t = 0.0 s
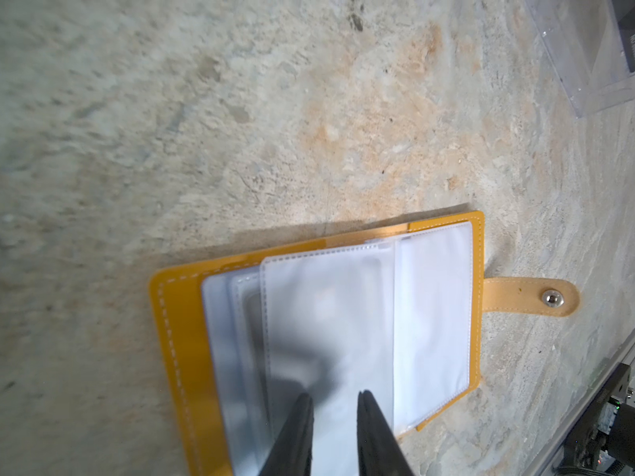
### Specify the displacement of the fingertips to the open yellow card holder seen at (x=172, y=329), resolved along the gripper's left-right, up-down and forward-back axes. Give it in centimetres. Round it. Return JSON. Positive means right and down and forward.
{"right_cm": -5, "down_cm": -3, "forward_cm": 0}

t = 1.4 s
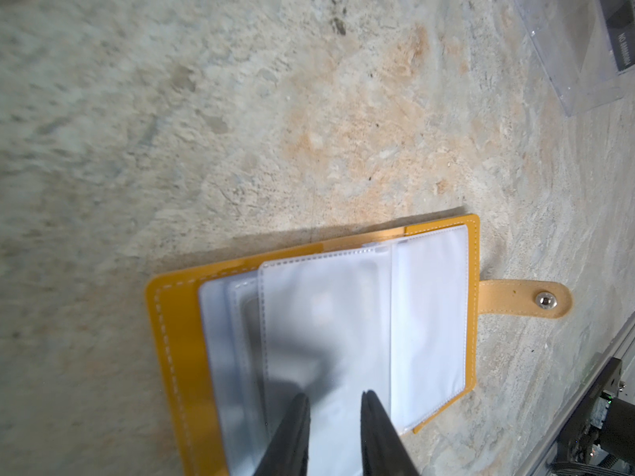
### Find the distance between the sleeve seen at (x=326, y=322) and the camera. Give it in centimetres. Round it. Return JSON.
{"estimate_cm": 10}

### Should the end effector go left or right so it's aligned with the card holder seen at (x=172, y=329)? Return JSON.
{"estimate": "left"}

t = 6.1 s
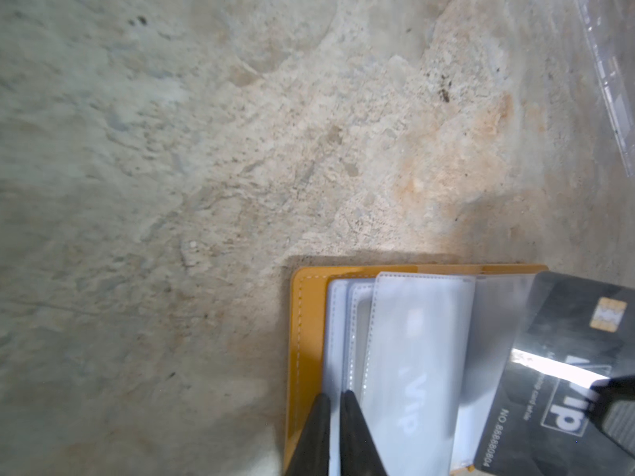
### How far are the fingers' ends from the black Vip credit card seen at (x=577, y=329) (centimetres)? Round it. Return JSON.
{"estimate_cm": 10}

